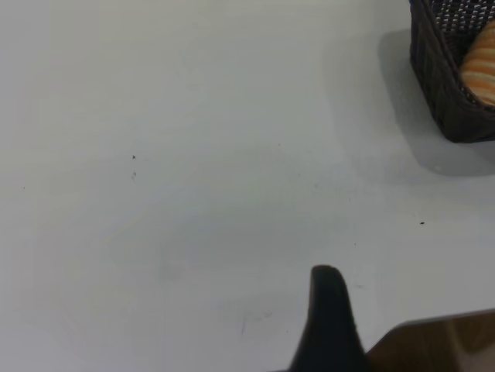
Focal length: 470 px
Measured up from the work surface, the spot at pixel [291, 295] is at 0.000 meters.
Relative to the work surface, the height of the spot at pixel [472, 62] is 0.053 meters.
